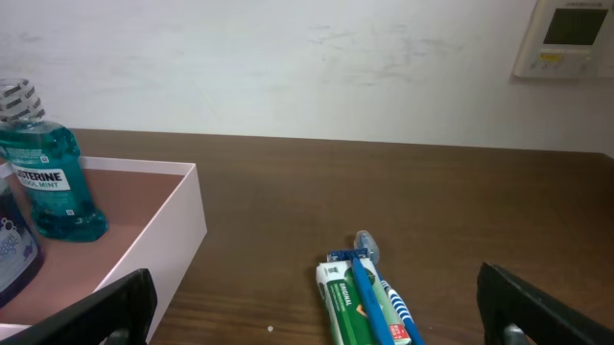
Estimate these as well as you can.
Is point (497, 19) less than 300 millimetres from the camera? no
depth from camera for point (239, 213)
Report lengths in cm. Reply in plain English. In this image, the depth of point (239, 213) is roughly 41.0 centimetres.
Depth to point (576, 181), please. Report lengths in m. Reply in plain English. The camera sees point (576, 181) at a depth of 0.508 metres.
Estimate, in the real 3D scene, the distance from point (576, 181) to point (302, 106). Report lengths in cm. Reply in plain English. The distance separating point (576, 181) and point (302, 106) is roughly 48.2 centimetres.
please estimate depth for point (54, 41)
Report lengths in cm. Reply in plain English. In this image, the depth of point (54, 41) is roughly 56.2 centimetres.
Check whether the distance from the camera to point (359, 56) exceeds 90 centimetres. no
